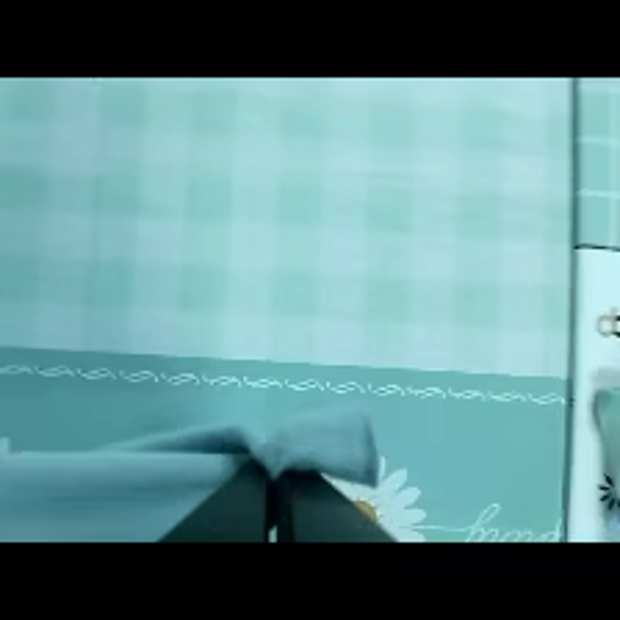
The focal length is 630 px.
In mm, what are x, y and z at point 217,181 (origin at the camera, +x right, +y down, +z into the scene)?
(-45, -143, 554)

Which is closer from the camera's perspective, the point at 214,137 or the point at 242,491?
the point at 242,491

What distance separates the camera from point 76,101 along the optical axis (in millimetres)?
551

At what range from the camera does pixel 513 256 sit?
563 millimetres

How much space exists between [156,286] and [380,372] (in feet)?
0.682

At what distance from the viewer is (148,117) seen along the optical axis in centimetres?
55.3

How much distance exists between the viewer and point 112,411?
0.539 m

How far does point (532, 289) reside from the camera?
563 mm

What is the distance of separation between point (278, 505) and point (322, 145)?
17.30 inches

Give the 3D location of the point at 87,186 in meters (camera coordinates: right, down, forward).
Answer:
(-0.157, -0.137, 0.548)

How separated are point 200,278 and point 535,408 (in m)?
0.315

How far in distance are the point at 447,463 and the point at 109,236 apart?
353 millimetres

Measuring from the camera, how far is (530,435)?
22.01 inches

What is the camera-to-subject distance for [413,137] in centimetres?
56.3

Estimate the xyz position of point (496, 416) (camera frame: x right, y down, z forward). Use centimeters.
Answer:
(20.0, 6.3, 55.8)

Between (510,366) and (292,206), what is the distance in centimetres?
23.9

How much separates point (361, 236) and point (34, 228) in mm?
282

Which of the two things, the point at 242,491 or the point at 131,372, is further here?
the point at 131,372

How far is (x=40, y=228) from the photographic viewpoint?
1.783ft

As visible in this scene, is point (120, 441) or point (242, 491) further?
point (120, 441)

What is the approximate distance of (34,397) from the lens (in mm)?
535
